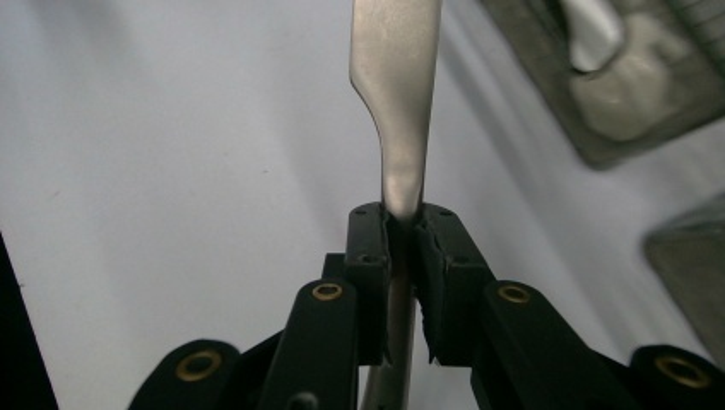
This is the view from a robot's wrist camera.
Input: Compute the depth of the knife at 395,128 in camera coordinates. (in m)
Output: 0.089 metres
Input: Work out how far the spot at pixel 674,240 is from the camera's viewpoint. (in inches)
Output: 5.6 inches
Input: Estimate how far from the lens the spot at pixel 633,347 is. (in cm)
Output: 15.6 centimetres
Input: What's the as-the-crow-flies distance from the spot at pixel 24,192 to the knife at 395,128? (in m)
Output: 0.200 metres
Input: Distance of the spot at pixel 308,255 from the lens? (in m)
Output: 0.170 metres
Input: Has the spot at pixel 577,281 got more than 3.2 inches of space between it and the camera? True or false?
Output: true
